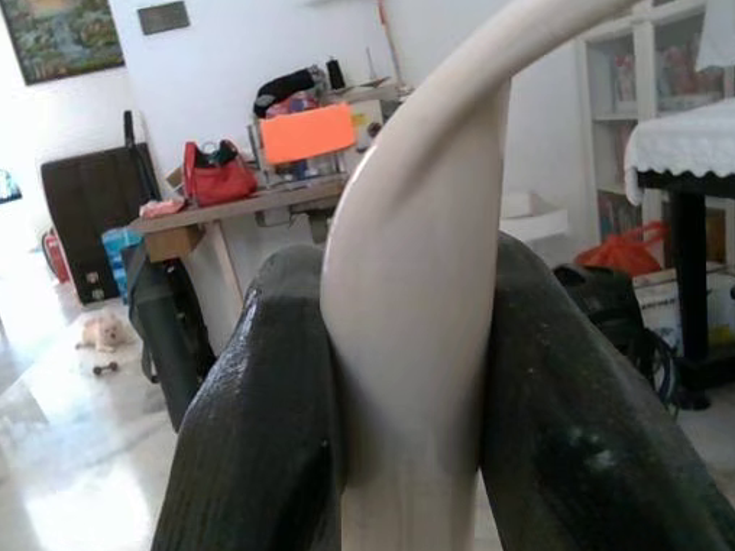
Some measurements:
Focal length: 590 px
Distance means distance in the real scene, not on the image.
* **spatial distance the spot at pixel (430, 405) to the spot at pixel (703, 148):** 125.7 centimetres
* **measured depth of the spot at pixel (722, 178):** 112.1 centimetres
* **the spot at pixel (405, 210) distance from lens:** 6.0 centimetres
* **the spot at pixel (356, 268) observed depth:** 6.3 centimetres
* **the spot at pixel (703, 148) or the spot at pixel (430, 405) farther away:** the spot at pixel (703, 148)
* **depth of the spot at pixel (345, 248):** 6.4 centimetres
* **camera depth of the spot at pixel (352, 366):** 6.9 centimetres
